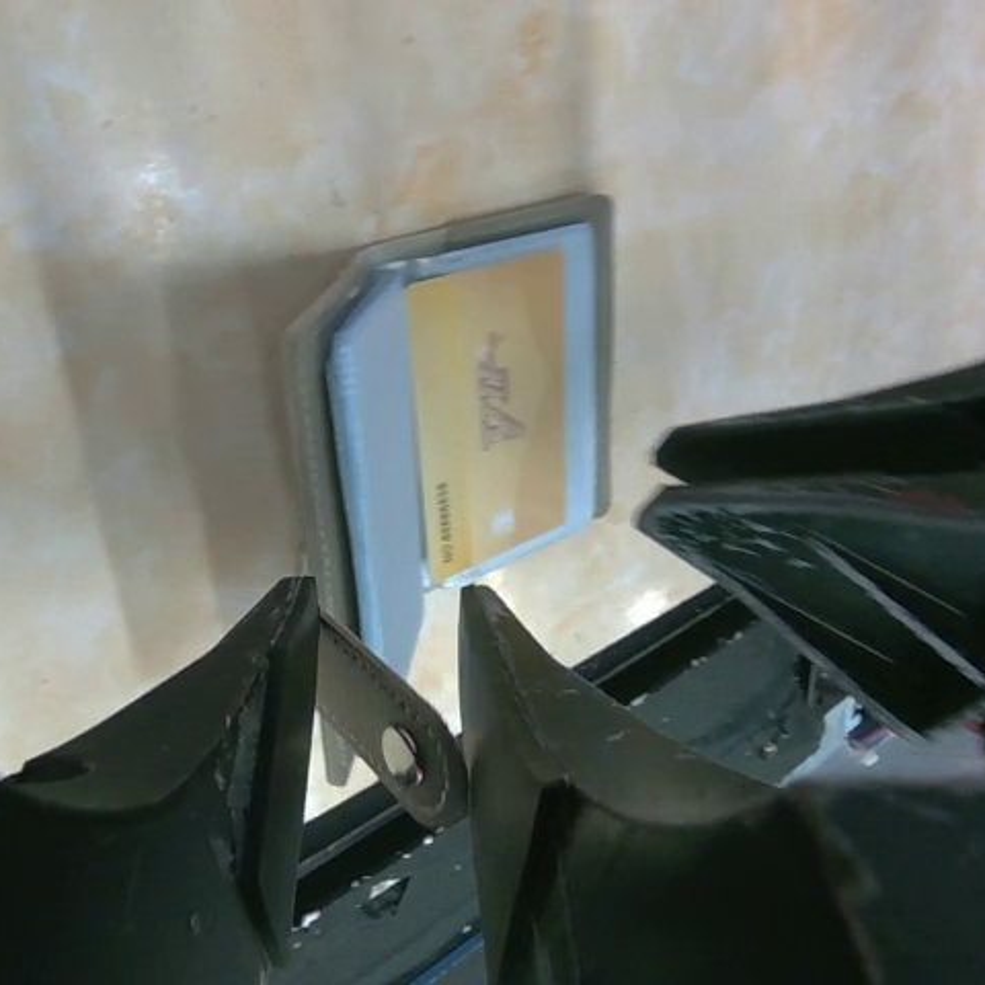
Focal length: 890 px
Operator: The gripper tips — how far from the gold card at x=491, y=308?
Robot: approx 0.114 m
